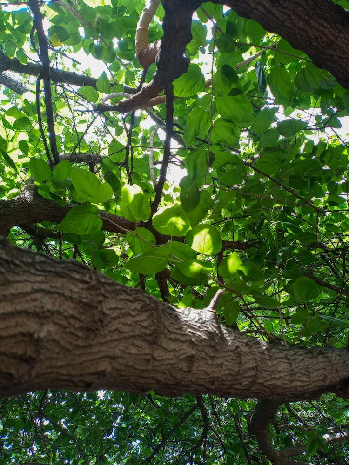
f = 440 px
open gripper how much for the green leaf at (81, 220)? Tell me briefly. Looks like 6.0 centimetres.
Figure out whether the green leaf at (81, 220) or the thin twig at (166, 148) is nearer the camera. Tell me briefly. Closer: the green leaf
